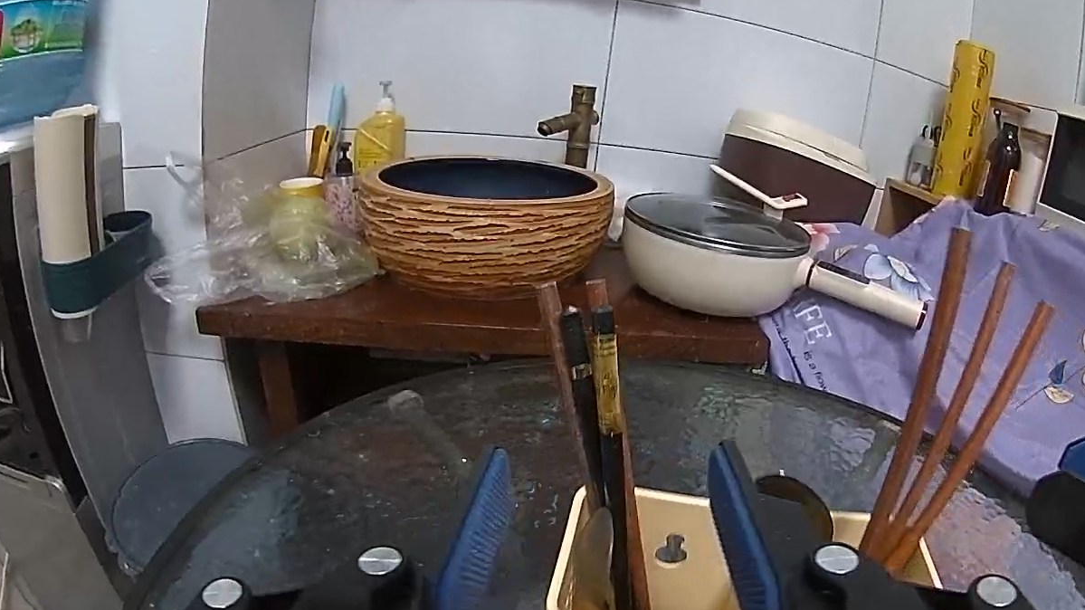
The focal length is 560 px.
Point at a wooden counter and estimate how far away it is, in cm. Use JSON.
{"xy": [430, 328], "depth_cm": 65.7}
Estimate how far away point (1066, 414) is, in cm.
58.3
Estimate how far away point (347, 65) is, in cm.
91.4
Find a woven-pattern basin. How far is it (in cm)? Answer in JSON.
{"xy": [486, 225], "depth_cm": 65.9}
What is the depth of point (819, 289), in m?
0.75
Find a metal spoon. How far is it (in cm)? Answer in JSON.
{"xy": [598, 562], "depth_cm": 19.2}
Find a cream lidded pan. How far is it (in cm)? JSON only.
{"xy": [710, 253], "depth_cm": 70.5}
